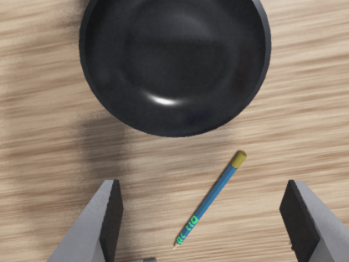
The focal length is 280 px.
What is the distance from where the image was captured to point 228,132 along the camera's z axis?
20.2cm

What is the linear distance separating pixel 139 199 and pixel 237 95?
13.2 cm

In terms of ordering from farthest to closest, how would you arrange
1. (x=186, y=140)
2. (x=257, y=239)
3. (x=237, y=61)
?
1. (x=257, y=239)
2. (x=186, y=140)
3. (x=237, y=61)

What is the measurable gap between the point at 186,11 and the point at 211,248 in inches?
9.45

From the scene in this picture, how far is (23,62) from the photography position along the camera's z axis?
17.1cm

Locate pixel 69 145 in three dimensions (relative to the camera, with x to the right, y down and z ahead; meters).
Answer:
(-0.079, 0.011, 0.209)

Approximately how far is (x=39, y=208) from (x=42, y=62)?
14.5 cm

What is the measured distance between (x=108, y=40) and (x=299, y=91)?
0.12 meters

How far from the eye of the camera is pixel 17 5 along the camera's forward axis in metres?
0.15

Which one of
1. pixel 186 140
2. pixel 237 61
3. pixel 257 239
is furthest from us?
pixel 257 239

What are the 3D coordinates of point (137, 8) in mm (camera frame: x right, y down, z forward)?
(-20, -65, 147)

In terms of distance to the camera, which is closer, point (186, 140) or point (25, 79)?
point (25, 79)

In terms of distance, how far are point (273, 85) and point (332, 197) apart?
13.4cm

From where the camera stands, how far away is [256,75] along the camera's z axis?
0.16 m

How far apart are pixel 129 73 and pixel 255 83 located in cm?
7.5

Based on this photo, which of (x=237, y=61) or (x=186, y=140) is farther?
(x=186, y=140)

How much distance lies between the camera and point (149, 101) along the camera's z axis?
0.585 feet

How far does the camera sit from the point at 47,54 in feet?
0.55

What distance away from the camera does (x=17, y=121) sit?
0.645 feet

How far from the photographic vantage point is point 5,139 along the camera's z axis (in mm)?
206

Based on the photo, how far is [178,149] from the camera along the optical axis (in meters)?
0.21

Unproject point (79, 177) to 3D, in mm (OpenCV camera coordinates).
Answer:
(-78, 38, 230)
